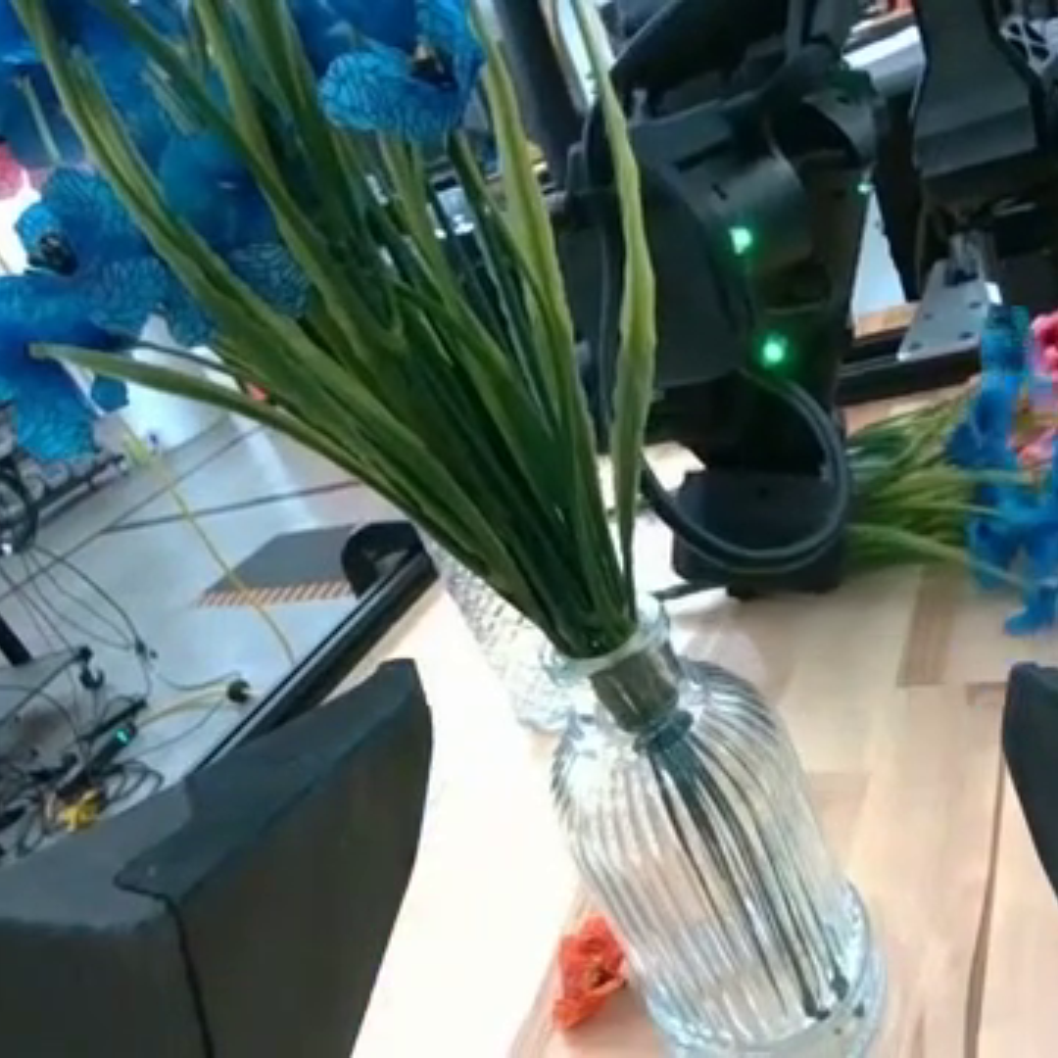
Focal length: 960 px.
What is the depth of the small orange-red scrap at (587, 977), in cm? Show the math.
Physical size ≈ 2.2 cm
Edges: (556, 946), (608, 998)
Size in the image = sqrt((608 - 556)^2 + (998 - 946)^2) = 74 px
Distance from the camera = focal length * physical size / size in the image = 960 * 2.2 / 74 = 28.5 cm
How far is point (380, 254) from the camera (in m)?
0.172
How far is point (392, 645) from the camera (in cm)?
54.7
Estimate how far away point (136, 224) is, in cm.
16.1
